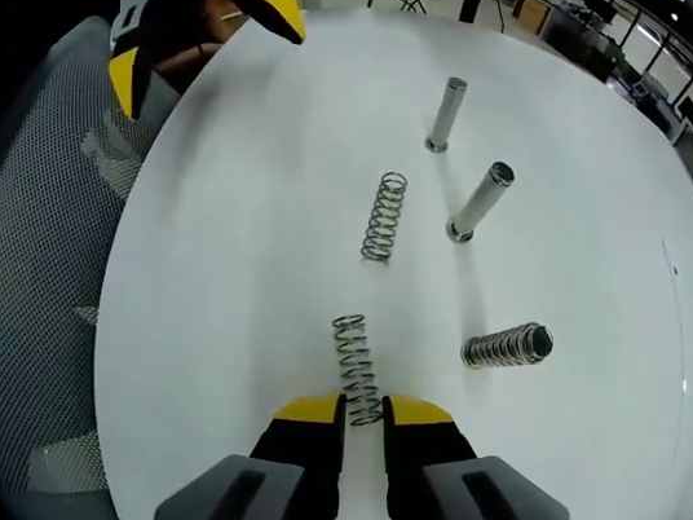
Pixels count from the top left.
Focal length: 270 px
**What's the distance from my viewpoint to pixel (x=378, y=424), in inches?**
Roughly 5 in.

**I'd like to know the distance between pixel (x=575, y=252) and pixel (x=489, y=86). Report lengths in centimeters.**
Somewhere around 20 cm.

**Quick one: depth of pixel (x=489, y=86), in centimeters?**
Its depth is about 23 cm.

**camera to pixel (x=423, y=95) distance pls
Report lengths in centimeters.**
About 21 cm from the camera.

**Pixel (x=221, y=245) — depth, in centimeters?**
Maybe 15 cm.

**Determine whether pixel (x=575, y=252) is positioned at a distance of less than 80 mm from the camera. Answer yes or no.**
no

